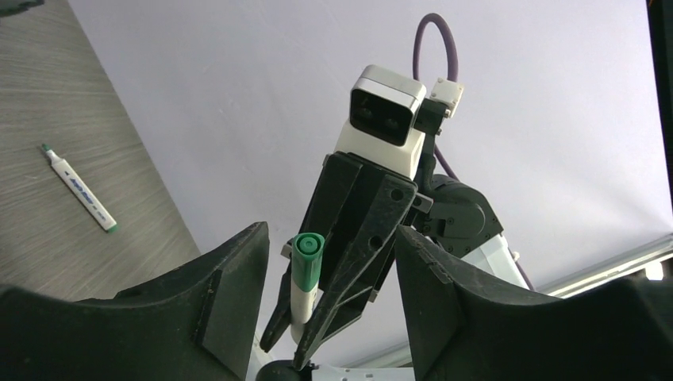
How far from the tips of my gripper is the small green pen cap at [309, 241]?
2.1 cm
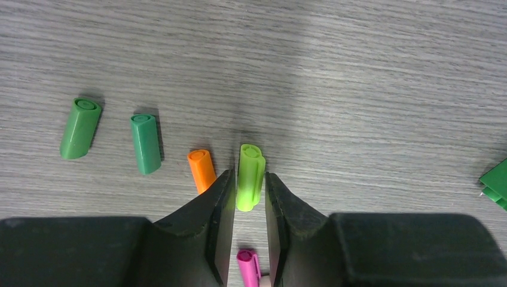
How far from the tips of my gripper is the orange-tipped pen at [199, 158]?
3.1 cm
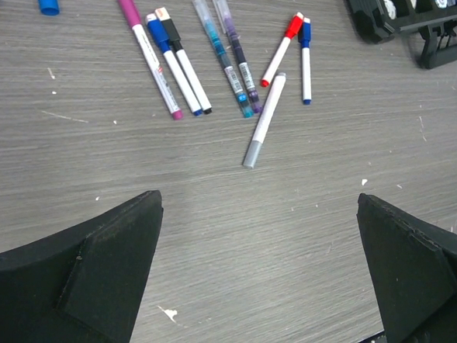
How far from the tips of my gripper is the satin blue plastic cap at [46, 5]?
28.2 cm
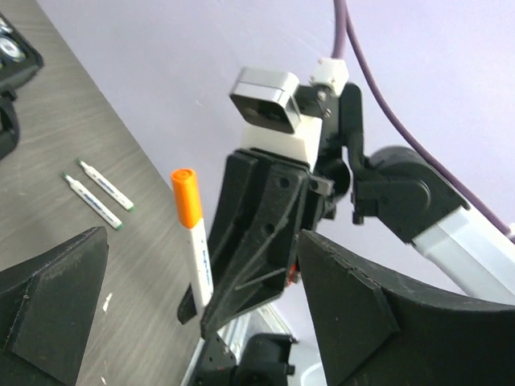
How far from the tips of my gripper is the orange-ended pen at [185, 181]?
3.2 cm
